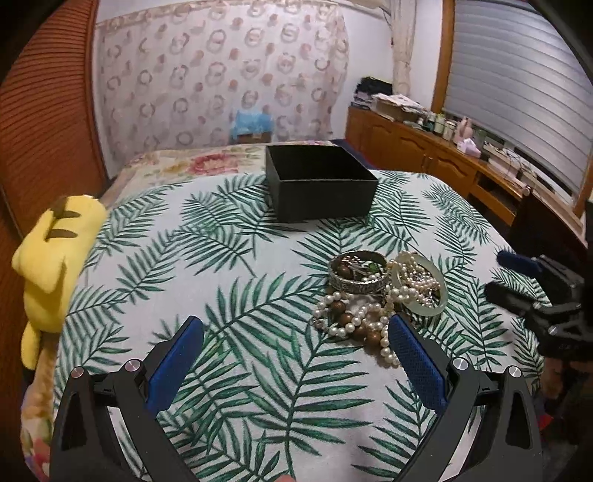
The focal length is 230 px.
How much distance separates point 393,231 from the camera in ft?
0.924

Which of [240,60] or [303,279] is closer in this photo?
[303,279]

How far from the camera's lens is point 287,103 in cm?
178.5

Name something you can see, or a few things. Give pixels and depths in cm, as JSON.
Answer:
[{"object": "leaf-print cloth", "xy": [259, 333], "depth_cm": 17.1}, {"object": "black box", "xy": [319, 185], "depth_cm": 24.6}]

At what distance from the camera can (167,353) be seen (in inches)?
2.90

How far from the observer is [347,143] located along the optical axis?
1442 millimetres

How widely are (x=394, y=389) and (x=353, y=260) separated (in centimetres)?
12.5

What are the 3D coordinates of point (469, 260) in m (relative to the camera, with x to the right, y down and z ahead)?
(0.244, 0.012, 0.255)

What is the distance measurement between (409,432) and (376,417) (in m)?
0.032

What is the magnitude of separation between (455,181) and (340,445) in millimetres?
1492

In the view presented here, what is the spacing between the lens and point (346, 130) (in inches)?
83.24

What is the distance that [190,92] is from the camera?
1432mm

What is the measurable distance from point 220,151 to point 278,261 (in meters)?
1.233

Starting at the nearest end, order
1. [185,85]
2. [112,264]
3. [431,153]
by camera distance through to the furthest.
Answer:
[112,264], [431,153], [185,85]

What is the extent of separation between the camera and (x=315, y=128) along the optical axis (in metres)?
1.994

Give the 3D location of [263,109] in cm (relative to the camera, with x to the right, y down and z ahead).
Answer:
(-29.8, -130.7, 177.5)

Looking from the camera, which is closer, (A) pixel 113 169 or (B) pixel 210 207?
(B) pixel 210 207

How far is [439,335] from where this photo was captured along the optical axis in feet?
0.575
